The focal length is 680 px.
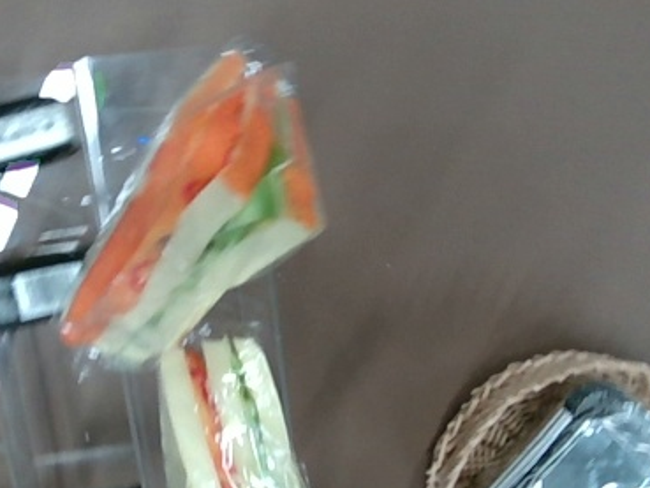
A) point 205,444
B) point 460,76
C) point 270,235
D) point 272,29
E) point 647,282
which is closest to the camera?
point 270,235

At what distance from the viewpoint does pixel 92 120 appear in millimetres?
324

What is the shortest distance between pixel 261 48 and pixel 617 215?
28.7 centimetres

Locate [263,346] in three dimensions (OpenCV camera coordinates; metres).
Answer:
(-0.044, 0.073, 0.479)

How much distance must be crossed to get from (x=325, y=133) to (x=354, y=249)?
0.275ft

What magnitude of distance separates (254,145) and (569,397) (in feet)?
1.104

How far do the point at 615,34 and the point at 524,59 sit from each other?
69 millimetres

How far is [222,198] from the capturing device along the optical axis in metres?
0.210

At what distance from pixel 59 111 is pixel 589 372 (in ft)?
1.231

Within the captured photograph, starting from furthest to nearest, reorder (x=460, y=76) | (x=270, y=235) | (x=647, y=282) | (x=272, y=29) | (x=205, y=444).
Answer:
(x=647, y=282), (x=460, y=76), (x=272, y=29), (x=205, y=444), (x=270, y=235)

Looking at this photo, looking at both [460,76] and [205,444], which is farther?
[460,76]

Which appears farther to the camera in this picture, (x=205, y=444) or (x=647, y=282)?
(x=647, y=282)

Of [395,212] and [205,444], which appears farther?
[395,212]

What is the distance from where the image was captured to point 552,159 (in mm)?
503

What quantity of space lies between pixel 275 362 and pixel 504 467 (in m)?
0.173

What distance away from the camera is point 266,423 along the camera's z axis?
29.8 centimetres

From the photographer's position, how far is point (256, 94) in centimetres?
24.5

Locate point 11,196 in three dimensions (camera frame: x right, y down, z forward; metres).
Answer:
(-0.204, -0.031, 0.425)

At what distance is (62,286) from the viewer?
31.0cm

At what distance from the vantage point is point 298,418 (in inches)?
19.55

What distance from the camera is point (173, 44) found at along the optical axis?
0.435 m

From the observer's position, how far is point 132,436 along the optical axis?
1.537ft

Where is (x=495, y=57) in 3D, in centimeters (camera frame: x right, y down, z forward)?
(11.6, -12.8, 48.2)
